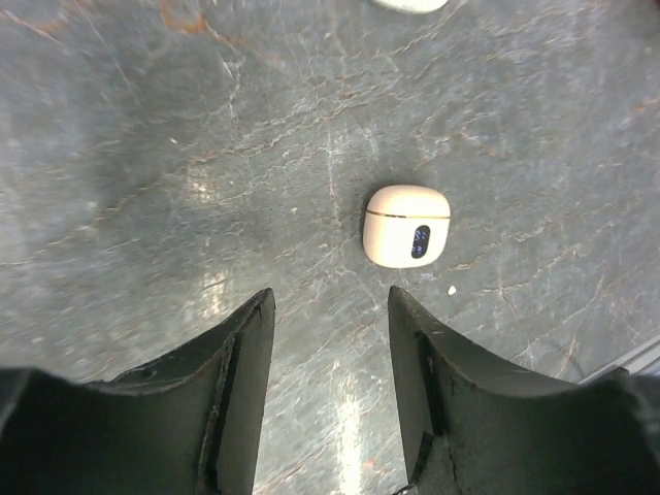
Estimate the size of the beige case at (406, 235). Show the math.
Actual size ≈ 4.3 cm
Opposite edges: (406, 186), (406, 267)
Size in pixels = 267 − 186 = 81 px
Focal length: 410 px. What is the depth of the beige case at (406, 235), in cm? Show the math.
Depth = focal length × actual size ÷ size in pixels = 410 × 4.3 ÷ 81 = 21.8 cm
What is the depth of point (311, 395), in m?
0.231
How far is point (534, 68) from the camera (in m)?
0.272
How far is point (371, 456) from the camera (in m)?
0.271
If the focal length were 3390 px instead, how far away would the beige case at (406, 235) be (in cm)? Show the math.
Depth = focal length × actual size ÷ size in pixels = 3390 × 4.3 ÷ 81 = 180.0 cm
